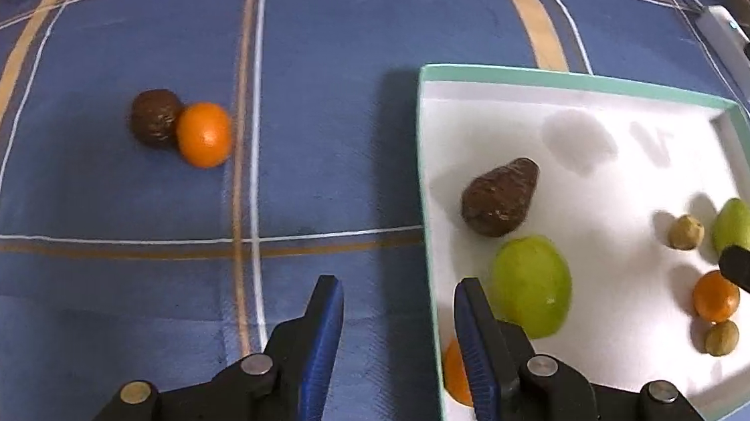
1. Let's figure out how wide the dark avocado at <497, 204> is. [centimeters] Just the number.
3.2
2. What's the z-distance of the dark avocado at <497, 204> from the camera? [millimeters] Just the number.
197
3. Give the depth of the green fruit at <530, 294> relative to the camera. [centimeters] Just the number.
17.2
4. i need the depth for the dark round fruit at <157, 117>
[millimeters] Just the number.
201
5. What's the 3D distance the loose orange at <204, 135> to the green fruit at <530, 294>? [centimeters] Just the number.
17.8
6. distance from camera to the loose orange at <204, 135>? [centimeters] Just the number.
19.7
